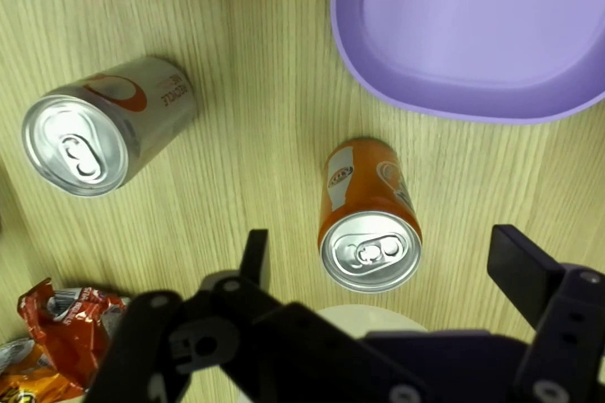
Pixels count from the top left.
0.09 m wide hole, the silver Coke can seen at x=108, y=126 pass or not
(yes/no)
Yes.
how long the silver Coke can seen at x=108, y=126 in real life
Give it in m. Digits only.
0.112
